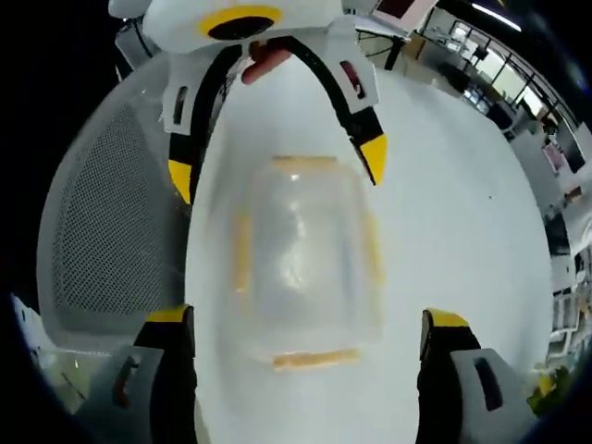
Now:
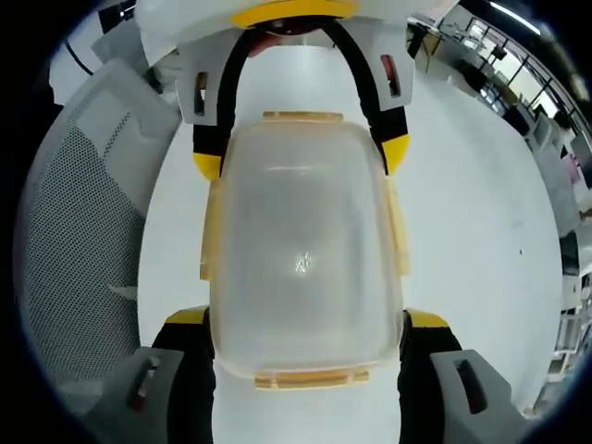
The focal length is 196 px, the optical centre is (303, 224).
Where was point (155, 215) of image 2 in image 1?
[213, 155]
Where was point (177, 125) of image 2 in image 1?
[220, 104]
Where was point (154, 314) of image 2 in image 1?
[209, 222]
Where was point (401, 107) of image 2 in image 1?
moved
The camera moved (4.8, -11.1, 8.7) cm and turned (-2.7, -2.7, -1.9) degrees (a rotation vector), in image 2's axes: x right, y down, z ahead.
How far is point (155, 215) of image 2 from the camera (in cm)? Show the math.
Match in image 1: (213, 155)
Lens distortion: too large to triangulate
Estimated depth ≈ 17.7 cm
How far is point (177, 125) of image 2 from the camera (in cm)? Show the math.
Match in image 1: (220, 104)
Lens distortion: too large to triangulate
Estimated depth ≈ 22.4 cm
